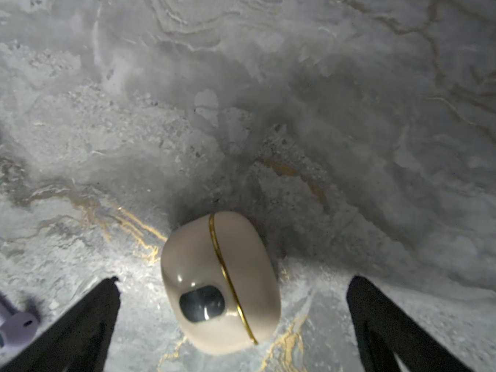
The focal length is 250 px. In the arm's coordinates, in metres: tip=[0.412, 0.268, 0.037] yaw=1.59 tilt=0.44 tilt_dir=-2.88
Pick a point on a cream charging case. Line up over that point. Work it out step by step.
Cream charging case: at (218, 256)
Where the gripper would land: (231, 292)
Gap right in the picture ≈ -0.005 m
Gap up in the picture ≈ 0.012 m
Picture right, in the arm's axes = (cos(yaw), sin(yaw)) = (cos(1.59), sin(1.59)) = (-0.019, 1.000)
Picture up, in the arm's axes = (-sin(yaw), cos(yaw)) = (-1.000, -0.019)
Move = gap right × picture right + gap up × picture up = -0.005 × (-0.019, 1.000) + 0.012 × (-1.000, -0.019) = (-0.012, -0.005) m
Goal = tip + move = (0.412, 0.268) + (-0.012, -0.005) = (0.400, 0.263) m
Length of the move = √((-0.012)² + (-0.005)²) = 0.013 m
Lined up before the move (within 0.02 m)? 0.013 < 0.02, so yes
